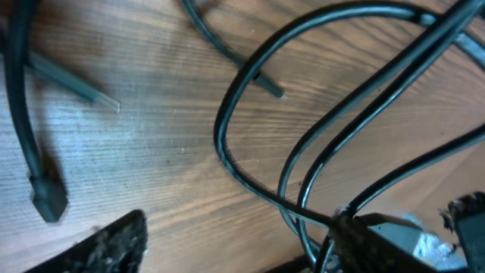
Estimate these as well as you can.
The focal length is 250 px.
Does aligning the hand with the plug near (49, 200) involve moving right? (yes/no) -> No.
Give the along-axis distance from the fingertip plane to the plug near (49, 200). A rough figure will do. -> About 2 centimeters.
